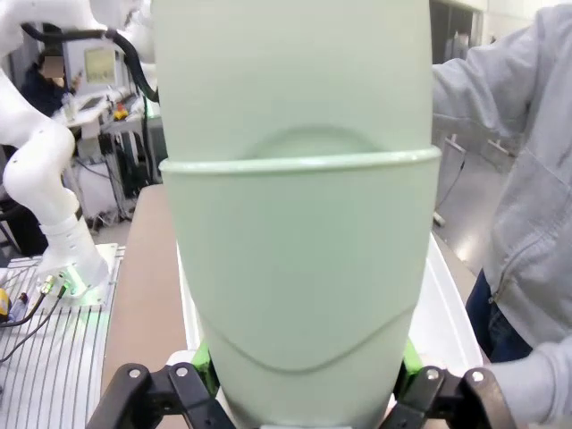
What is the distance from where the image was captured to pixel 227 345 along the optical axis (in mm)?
75

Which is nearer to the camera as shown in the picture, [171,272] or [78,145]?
[171,272]

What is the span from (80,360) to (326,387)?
70.6 centimetres

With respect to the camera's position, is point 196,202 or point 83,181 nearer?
point 196,202

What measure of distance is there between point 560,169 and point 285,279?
0.498 metres

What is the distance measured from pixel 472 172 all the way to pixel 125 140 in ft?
11.795

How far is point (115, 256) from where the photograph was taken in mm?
822

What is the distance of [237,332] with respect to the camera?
0.232ft

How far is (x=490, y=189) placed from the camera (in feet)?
9.429

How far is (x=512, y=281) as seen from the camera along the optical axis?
0.460m

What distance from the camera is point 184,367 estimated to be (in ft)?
0.299

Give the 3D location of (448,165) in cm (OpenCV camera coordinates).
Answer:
(188.3, -70.0, 335.5)

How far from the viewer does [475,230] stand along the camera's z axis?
2.304 metres

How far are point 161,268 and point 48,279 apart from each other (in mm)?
362

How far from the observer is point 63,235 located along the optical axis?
24.66 inches

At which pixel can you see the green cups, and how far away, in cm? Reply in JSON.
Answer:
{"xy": [298, 214], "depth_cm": 5.6}

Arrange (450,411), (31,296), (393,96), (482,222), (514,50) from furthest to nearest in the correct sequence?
(482,222) > (31,296) > (514,50) > (450,411) > (393,96)

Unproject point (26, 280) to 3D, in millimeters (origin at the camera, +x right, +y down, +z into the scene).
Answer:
(-756, 158, 707)
